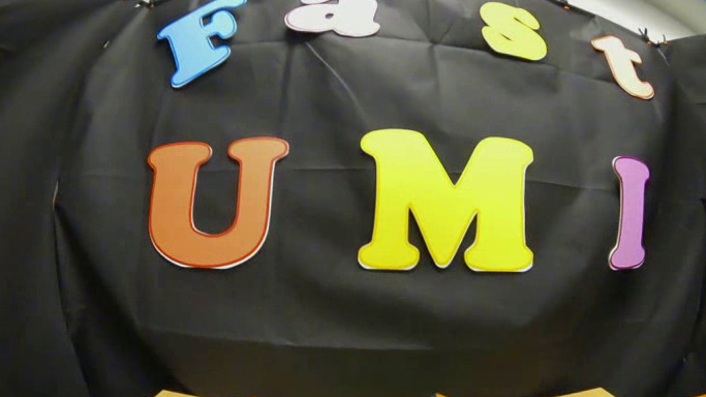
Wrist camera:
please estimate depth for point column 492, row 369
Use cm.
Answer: about 20.3 cm
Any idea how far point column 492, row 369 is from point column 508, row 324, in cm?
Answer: about 4.3 cm
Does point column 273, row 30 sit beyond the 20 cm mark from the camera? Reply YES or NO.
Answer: YES
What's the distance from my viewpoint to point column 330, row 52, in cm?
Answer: about 26.1 cm
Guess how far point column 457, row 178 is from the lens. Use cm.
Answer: about 23.0 cm
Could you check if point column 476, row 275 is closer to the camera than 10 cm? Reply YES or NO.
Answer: NO
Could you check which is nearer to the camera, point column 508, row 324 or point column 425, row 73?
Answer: point column 508, row 324
